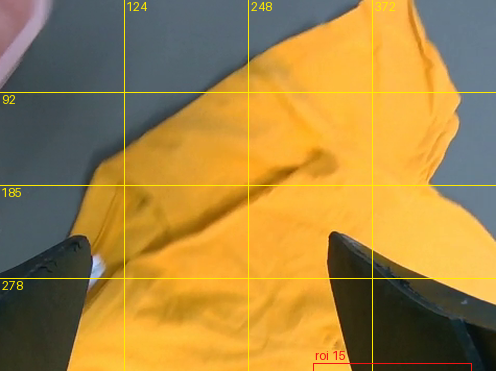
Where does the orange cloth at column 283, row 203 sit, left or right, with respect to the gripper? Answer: right
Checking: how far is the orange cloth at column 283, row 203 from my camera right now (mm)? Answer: 313 millimetres
